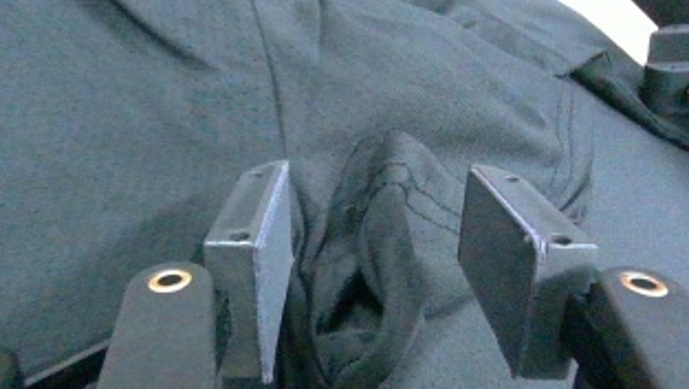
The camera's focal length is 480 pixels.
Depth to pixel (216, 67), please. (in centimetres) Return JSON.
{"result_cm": 15.0}
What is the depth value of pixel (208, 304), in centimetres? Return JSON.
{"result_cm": 6.6}
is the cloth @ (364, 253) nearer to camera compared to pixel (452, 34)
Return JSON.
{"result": true}
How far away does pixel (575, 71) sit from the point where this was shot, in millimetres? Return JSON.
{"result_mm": 232}
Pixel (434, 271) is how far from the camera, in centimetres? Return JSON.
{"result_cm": 13.5}
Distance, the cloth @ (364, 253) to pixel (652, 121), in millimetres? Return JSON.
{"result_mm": 188}
